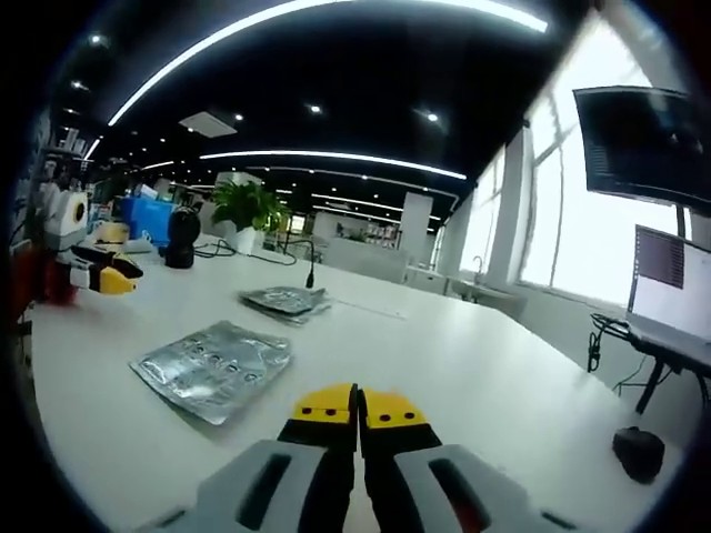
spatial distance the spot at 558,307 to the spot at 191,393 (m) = 1.64
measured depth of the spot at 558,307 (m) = 1.09
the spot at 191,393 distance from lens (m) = 0.12
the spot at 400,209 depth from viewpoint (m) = 4.92
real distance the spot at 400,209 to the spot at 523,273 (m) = 3.49
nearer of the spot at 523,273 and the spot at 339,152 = spot at 523,273
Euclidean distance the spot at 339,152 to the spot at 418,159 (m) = 1.48
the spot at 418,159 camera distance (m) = 3.88
